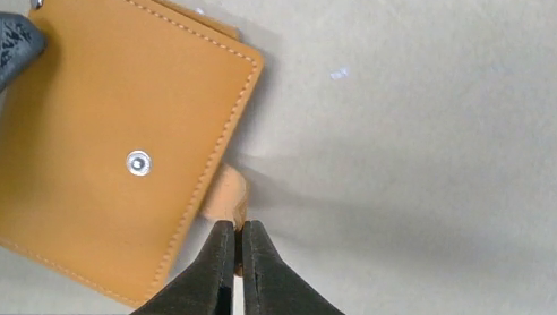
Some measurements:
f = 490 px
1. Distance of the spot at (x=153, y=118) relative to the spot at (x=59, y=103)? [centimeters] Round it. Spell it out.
Three centimetres
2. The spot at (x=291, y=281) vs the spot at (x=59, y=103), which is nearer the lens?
The spot at (x=291, y=281)
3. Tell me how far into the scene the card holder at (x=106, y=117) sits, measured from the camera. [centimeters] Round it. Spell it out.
Seventeen centimetres
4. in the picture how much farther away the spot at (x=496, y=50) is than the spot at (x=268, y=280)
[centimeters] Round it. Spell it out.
Eight centimetres
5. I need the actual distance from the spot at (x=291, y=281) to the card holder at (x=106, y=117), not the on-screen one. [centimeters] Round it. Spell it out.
Ten centimetres
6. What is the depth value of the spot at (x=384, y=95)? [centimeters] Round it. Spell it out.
Eighteen centimetres
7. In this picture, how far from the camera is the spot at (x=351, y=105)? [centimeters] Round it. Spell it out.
Eighteen centimetres
